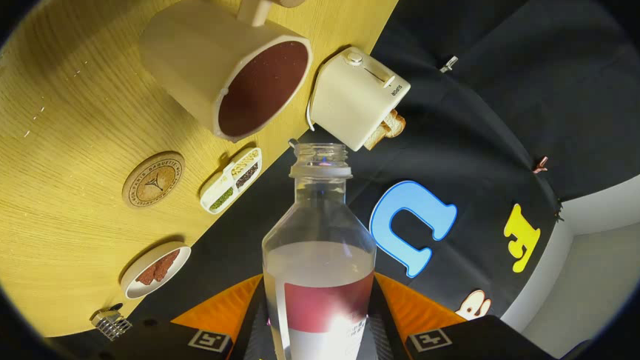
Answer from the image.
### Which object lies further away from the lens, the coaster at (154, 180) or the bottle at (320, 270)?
coaster

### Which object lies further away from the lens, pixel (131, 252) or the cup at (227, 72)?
pixel (131, 252)

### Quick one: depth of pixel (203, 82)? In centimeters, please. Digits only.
9.0

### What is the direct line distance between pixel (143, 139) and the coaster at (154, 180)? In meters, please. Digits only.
0.065

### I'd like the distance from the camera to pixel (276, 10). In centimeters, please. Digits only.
20.1

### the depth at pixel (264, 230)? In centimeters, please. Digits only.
70.7

